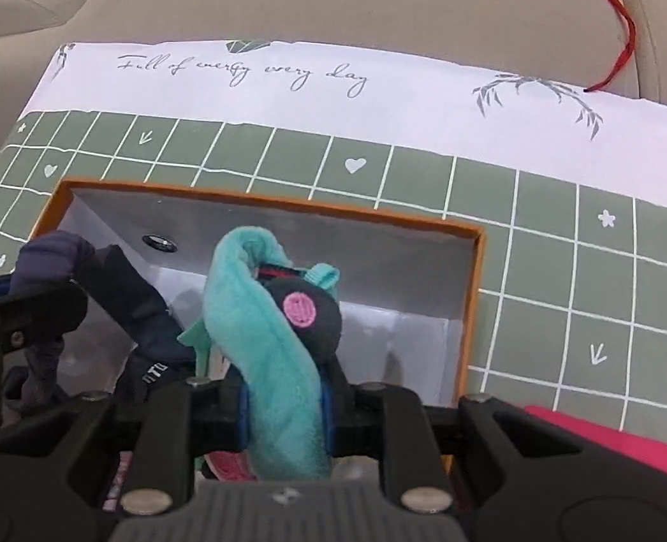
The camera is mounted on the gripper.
(1) camera to the spot at pixel (601, 44) distance pls
No need to be exact.
Solution: About 16in
(2) The green grid-patterned tablecloth at (614, 268) is how far from the spot at pixel (505, 127)? No need to be exact.
Solution: About 6in
(3) Find the depth of the spot at pixel (381, 148). No need to be exact.
Solution: About 15in
(4) Distance of the spot at pixel (337, 410) relative to the spot at pixel (8, 6)? No need to be exact.
Solution: About 32in
